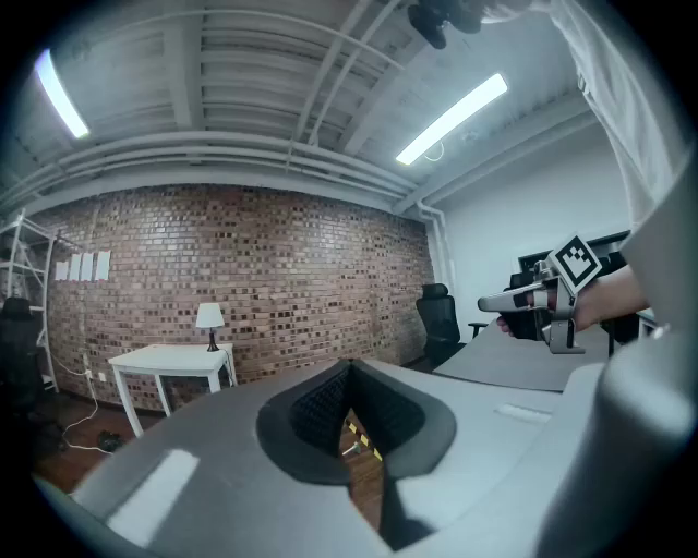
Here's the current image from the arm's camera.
Depth-wise, of the point at (414, 318) and the point at (308, 128), the nearer is the point at (308, 128).
Comparing the point at (253, 300) and the point at (421, 266), the more distant object is the point at (421, 266).
Of the point at (393, 326) and the point at (336, 165), the shallower in depth is the point at (336, 165).
In this image, the depth of the point at (397, 283) is roughly 2.29m.
Going straight from the point at (414, 318) to the point at (336, 165) covers 2.38m.
